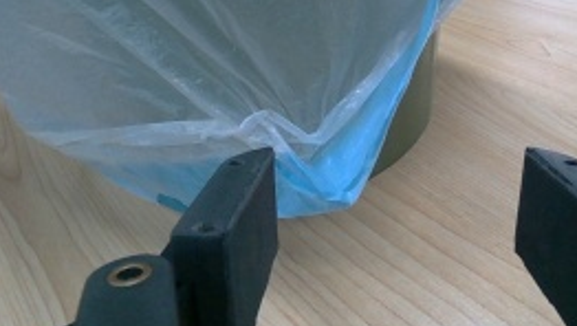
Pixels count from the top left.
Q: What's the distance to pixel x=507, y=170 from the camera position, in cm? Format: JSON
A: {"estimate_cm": 22.3}
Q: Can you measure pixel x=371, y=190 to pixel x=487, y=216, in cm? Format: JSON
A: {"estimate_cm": 5.7}
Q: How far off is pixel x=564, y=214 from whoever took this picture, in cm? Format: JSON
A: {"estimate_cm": 7.9}
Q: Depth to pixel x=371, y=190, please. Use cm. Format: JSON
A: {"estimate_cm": 23.5}
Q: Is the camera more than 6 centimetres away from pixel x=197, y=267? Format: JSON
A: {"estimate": true}
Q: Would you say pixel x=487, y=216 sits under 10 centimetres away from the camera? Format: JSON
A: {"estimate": false}
